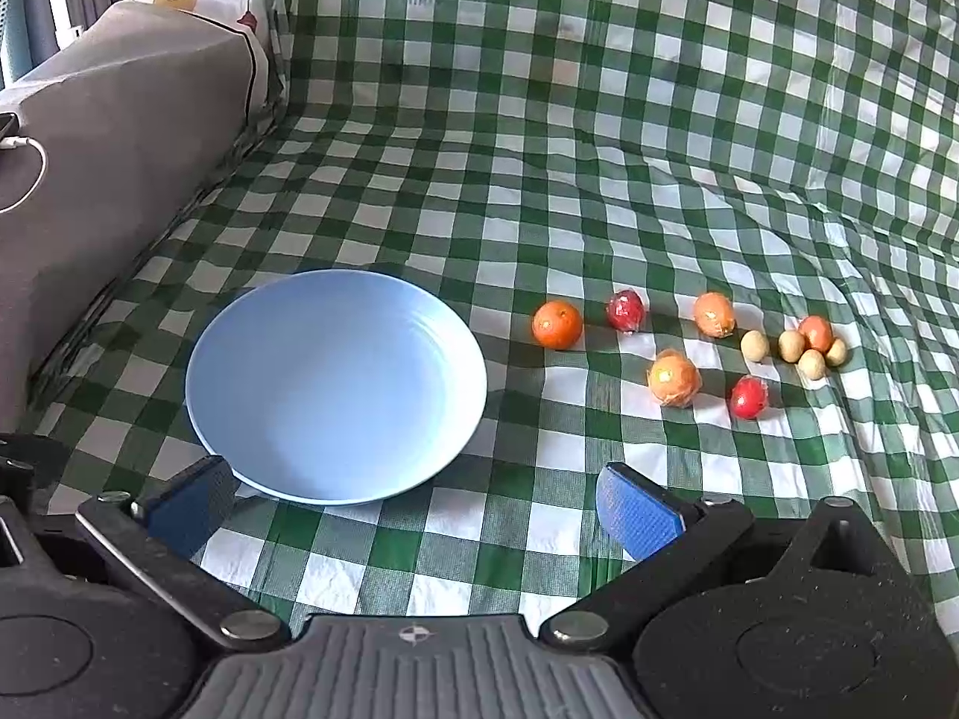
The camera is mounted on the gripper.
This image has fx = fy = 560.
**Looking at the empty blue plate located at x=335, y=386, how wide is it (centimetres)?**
roughly 19.6 cm

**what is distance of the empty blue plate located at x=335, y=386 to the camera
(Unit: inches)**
roughly 14.8 in

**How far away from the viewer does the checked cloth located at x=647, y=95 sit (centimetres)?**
roughly 60.0 cm

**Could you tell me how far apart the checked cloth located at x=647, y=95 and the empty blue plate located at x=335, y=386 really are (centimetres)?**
roughly 52.0 cm

